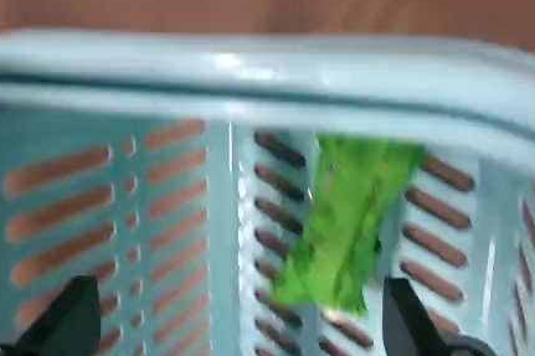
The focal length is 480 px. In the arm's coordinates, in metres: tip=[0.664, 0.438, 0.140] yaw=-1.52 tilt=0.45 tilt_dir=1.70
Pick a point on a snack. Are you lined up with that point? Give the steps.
Snack: pixel (344, 216)
Where the gripper would land: (342, 191)
Error right in the picture: about 0.000 m
Error up in the picture: about -0.013 m
Picture right, in the arm's axes = (cos(yaw), sin(yaw)) = (cos(-1.52), sin(-1.52)) = (0.051, -0.999)
Picture up, in the arm's axes = (-sin(yaw), cos(yaw)) = (0.999, 0.051)
Move = error right * picture right + error up * picture up = 0.000 * (0.051, -0.999) + (-0.013) * (0.999, 0.051) = (-0.013, -0.001) m
New position = tip + move = (0.664, 0.438) + (-0.013, -0.001) = (0.651, 0.437) m
Distance to move = sqrt((-0.013)^2 + (-0.001)^2) = 0.013 m
Lined up (within 0.02 m)? 0.013 < 0.02, so yes
